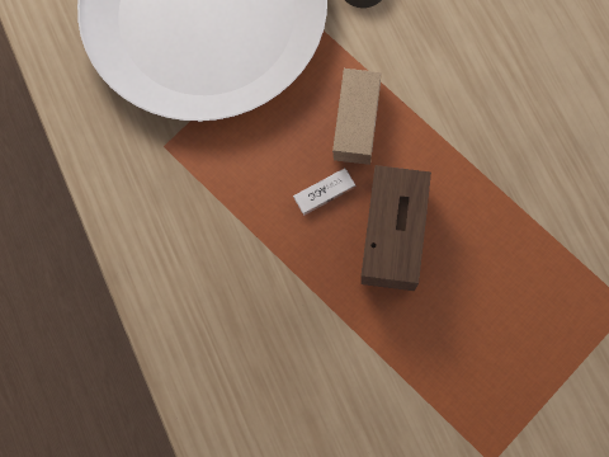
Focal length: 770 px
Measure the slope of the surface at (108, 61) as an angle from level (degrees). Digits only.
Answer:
32
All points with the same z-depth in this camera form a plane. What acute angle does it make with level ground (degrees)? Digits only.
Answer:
12
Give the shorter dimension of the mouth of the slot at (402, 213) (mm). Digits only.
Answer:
9
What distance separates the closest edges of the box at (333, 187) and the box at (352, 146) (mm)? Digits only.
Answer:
9
